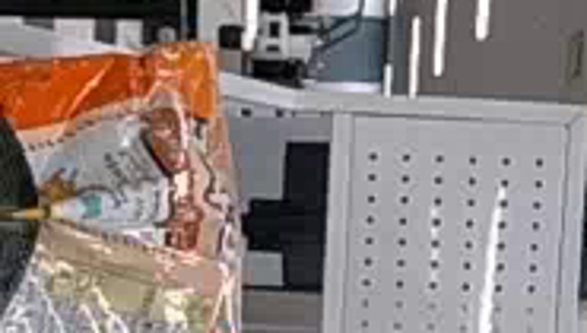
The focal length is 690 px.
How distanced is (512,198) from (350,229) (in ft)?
0.41

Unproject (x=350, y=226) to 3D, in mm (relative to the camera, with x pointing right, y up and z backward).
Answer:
(43, -47, -524)

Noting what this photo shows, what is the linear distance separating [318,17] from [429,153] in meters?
6.99

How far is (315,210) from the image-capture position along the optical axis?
147.6cm

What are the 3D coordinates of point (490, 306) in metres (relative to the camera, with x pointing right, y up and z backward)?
(0.153, -0.109, -0.534)

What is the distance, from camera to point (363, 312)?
1.739 ft

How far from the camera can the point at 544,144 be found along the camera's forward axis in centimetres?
52.5

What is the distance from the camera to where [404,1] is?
7.06 metres

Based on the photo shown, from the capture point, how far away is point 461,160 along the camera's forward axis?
0.52m

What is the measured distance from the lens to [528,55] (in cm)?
472.2

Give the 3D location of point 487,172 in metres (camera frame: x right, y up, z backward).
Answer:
(0.145, -0.006, -0.523)

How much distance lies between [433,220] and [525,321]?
0.365ft

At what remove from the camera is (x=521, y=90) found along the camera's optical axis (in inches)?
188.51

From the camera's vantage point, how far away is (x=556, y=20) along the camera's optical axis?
4298mm

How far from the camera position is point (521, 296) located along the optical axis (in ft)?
1.76
